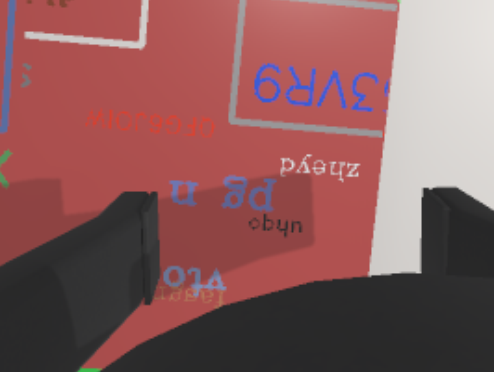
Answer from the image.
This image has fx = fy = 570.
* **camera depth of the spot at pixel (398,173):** 7.0 inches.
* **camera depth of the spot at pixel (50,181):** 6.3 inches.
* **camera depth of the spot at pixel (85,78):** 6.1 inches.
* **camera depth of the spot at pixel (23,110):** 6.1 inches.
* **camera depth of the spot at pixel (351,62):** 6.2 inches.
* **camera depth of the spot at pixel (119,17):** 5.9 inches.
